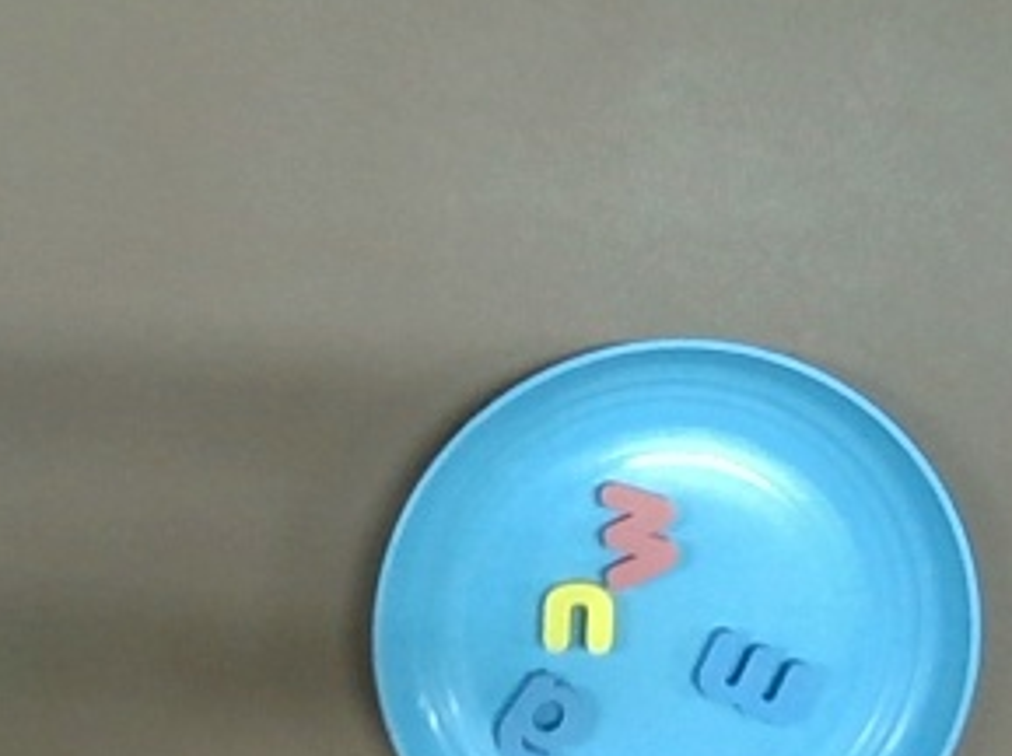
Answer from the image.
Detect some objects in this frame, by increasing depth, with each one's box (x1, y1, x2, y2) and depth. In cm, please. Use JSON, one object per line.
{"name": "red letter", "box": [595, 483, 679, 592], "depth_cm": 45.1}
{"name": "yellow letter n", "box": [539, 581, 616, 654], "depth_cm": 45.6}
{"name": "blue letter", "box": [693, 630, 823, 724], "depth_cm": 46.1}

